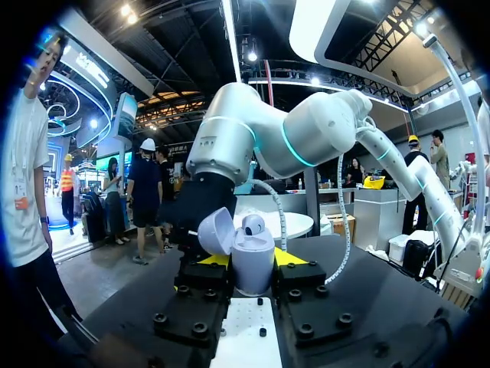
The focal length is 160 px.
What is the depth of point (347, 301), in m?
0.209
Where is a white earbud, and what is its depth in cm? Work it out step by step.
Location: (253, 222)
Edges: (242, 225), (264, 225)
Span in the image = 264 - 242 = 22 px
Actual span ≈ 1.4 cm
Distance = focal length × actual span / span in the image = 160 × 1.4 / 22 = 10.2 cm
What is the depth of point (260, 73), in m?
2.773
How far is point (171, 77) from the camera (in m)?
3.429
